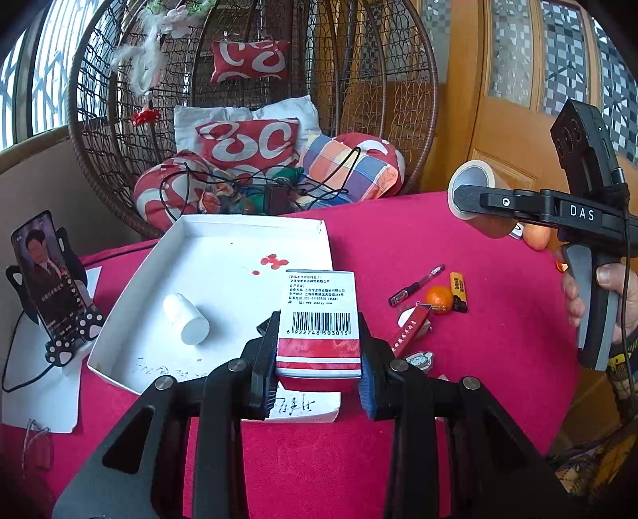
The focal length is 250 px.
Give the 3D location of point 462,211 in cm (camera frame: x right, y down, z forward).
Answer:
(10.4, -3.5, 14.8)

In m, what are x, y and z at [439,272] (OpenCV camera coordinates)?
(0.206, 0.018, 0.372)

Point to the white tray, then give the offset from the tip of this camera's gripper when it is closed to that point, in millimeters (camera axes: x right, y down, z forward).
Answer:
[223,238], offset (-158, -73, 271)

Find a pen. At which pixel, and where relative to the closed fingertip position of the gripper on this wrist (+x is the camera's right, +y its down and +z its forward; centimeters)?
(416, 284), offset (14.8, 0.0, 20.4)

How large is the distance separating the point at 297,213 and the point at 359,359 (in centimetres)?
43.4

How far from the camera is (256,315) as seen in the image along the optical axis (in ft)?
0.92

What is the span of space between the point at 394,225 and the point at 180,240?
0.41 metres

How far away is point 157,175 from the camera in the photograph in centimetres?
41.1

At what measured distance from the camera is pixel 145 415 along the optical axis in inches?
2.01

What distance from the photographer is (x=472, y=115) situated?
0.56m

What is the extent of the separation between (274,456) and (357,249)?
1.081 feet

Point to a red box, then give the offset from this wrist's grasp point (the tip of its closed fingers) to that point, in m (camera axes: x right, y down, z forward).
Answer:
[410, 330], offset (0.104, 0.040, 0.114)

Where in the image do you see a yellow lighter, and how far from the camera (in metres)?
(458, 288), 0.324 metres

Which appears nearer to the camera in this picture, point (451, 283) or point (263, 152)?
point (451, 283)

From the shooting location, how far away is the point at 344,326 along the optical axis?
0.309 feet

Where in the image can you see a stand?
(72, 265)

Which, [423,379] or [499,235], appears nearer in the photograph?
[423,379]

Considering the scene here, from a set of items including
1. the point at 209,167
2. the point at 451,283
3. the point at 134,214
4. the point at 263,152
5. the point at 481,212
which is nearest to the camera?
the point at 481,212

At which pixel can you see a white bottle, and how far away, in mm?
[186, 319], 218 mm

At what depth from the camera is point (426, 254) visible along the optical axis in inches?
16.12

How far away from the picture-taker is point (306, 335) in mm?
92

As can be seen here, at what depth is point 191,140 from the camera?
2.237 ft

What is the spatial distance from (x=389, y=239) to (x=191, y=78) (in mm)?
920
